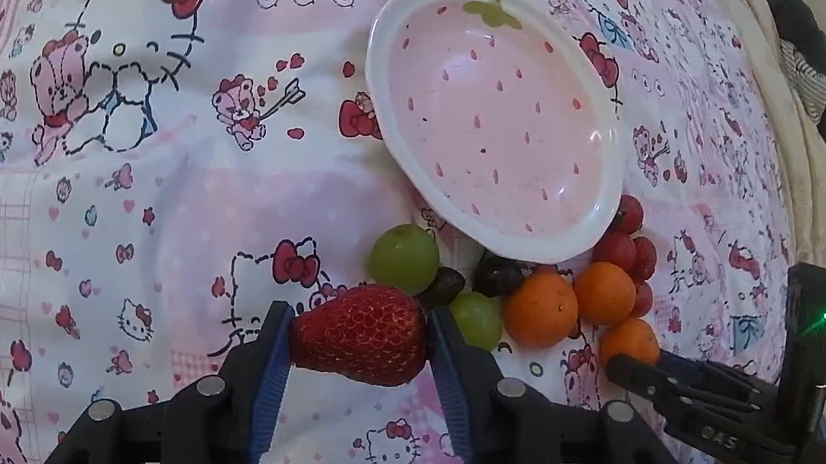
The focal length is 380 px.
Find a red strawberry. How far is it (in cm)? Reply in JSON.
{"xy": [359, 346], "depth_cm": 10.7}
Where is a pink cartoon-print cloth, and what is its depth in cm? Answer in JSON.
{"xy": [111, 194], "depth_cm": 13.8}
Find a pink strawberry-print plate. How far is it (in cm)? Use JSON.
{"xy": [375, 70], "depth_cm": 18.7}
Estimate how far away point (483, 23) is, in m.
0.240
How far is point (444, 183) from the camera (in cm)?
20.5
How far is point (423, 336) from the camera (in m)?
0.112
